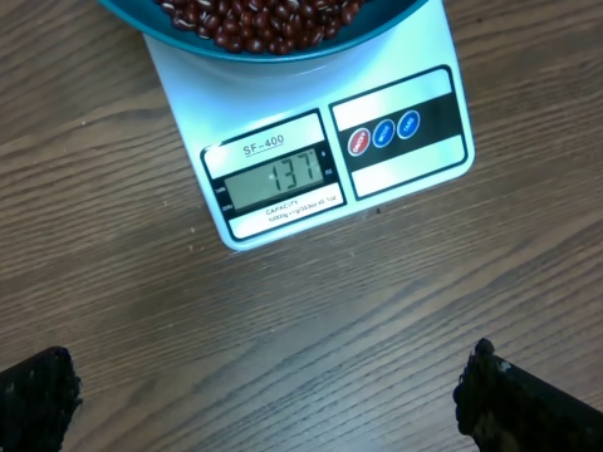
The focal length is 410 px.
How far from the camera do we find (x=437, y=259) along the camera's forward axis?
0.262 meters

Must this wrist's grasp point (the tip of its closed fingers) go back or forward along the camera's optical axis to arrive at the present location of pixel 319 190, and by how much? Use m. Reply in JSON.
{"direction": "forward", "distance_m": 0.136}

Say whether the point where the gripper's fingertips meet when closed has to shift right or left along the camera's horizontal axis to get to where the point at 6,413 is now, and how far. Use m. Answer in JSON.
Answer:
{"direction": "left", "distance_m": 0.046}

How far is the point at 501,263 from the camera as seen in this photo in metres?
0.266

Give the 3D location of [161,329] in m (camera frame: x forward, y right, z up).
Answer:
(0.251, -0.088, -0.065)

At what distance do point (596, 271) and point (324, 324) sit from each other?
0.588 feet

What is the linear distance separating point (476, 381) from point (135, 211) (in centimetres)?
20.5

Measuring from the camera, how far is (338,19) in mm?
185

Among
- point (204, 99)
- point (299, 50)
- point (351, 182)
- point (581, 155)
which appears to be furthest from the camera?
point (581, 155)

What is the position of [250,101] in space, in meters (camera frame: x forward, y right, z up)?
(0.214, -0.027, 0.066)

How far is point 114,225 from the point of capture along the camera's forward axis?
0.782 ft

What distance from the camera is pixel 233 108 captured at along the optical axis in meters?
0.214

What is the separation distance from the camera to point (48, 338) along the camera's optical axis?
24.5 centimetres

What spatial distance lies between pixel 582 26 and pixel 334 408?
279 millimetres

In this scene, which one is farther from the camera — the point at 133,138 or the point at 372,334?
the point at 372,334

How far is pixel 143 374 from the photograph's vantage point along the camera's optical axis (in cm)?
25.4

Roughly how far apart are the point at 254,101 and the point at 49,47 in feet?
0.402

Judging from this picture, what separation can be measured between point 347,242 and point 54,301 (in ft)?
0.605

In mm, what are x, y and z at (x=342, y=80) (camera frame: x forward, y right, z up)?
(218, 21, 77)

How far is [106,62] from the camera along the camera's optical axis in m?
0.224

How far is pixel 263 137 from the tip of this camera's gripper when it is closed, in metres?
0.150

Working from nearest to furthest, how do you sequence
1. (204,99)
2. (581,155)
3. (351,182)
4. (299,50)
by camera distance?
(299,50)
(204,99)
(351,182)
(581,155)

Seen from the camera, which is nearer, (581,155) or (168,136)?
(168,136)

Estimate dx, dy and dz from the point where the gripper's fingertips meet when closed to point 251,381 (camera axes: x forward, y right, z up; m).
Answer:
(0.167, -0.026, -0.067)

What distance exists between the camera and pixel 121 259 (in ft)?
0.794

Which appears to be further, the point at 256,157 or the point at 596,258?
the point at 596,258

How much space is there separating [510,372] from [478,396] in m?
0.014
